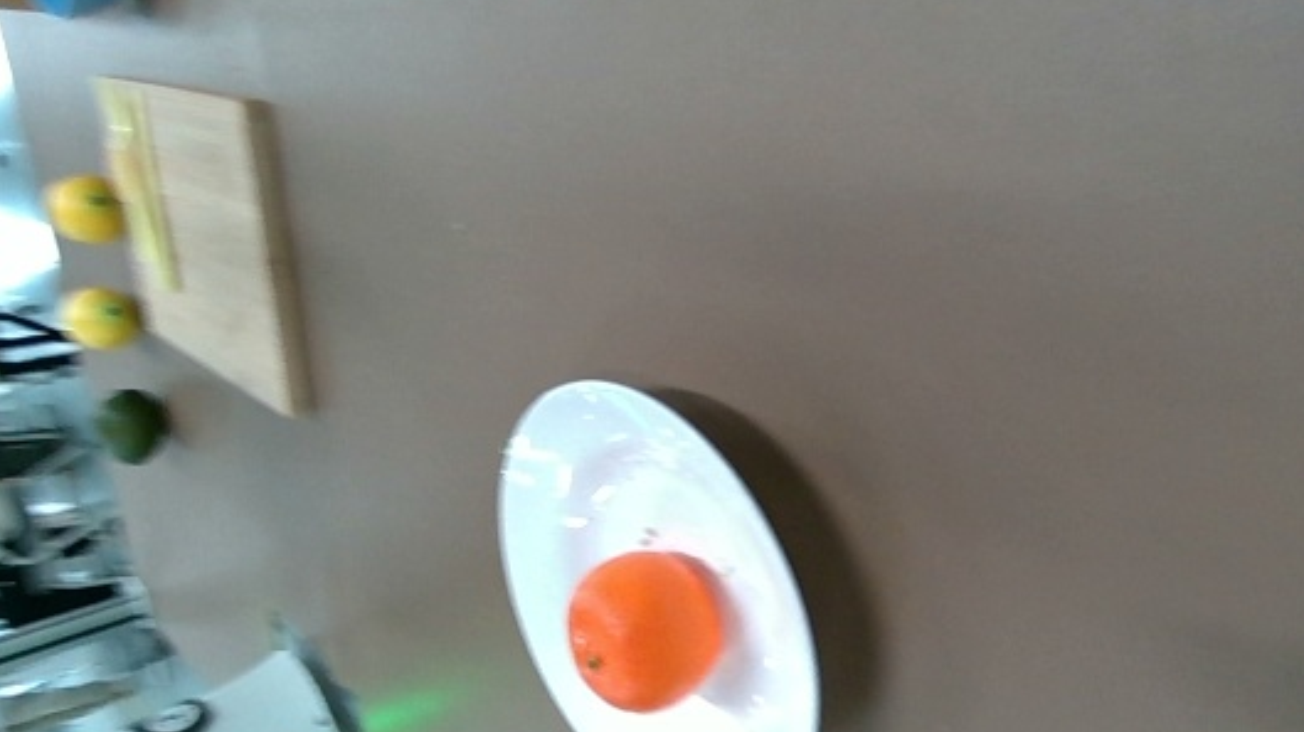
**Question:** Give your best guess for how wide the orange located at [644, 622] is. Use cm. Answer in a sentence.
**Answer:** The span of the orange located at [644, 622] from edge to edge is 6.8 centimeters.

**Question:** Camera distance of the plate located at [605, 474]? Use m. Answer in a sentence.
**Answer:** The plate located at [605, 474] appears at a camera distance of 0.480 meters.

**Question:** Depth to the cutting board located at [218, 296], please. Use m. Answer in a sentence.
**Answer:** From where the picture was taken, the cutting board located at [218, 296] is about 0.786 meters away.

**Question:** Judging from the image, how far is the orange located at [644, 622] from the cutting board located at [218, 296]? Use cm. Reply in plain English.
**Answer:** Straight-line distance, the orange located at [644, 622] to the cutting board located at [218, 296]: 58.4 centimeters.

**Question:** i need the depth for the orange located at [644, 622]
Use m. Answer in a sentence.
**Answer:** The z-distance from the camera to the orange located at [644, 622] is 0.423 meters.

